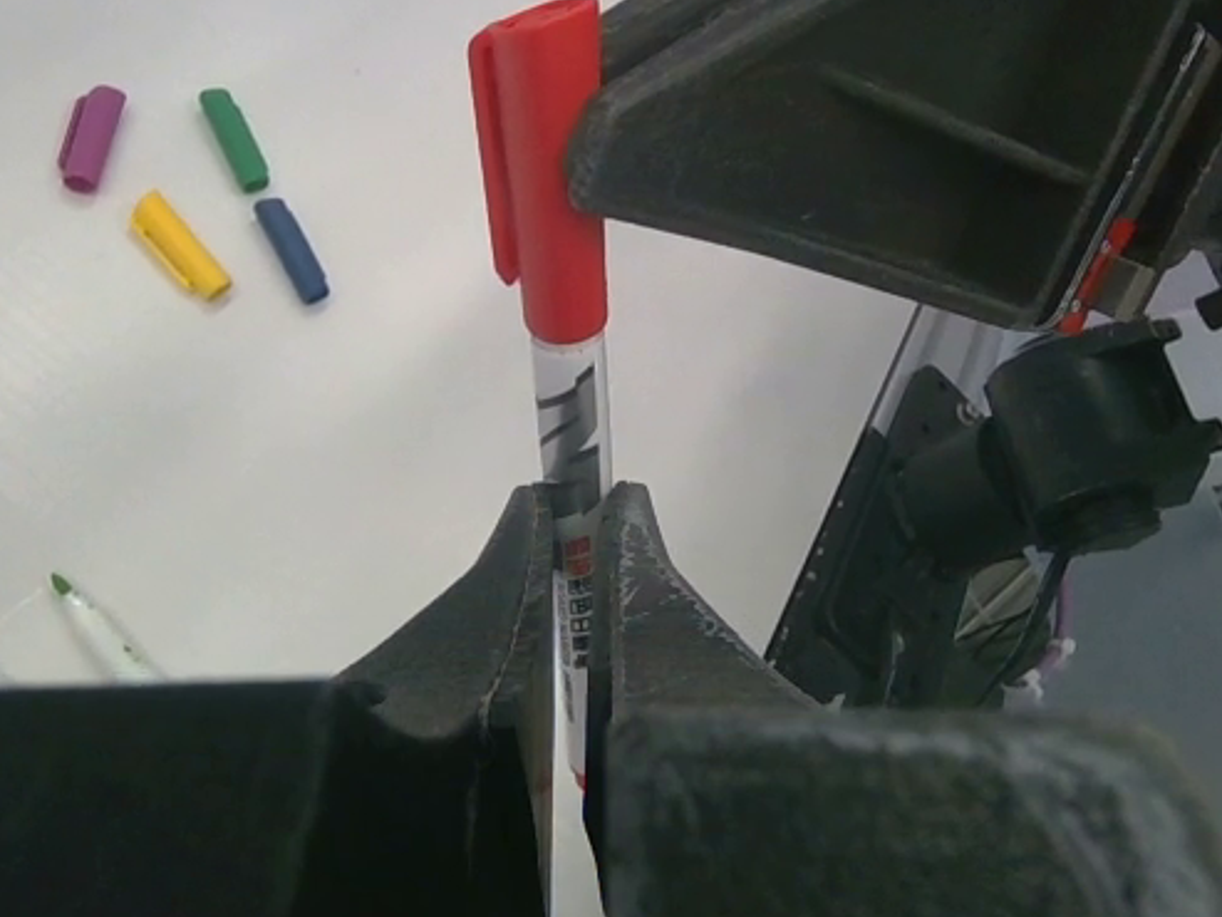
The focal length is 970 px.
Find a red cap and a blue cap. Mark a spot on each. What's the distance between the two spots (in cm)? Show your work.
Red cap: at (536, 58), depth: about 10.7 cm
Blue cap: at (271, 211), depth: about 35.6 cm
Gap in the image plane: about 12.6 cm
Depth gap = 35.6 - 10.7 = 24.9 cm
Distance = sqrt(gap in the image plane^2 + depth gap^2) = sqrt(12.6^2 + 24.9^2) = 27.9 cm
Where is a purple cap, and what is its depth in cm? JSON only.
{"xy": [85, 152], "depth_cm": 32.6}
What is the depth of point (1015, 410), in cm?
41.3
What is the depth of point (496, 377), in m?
0.39
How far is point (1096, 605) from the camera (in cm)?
56.1
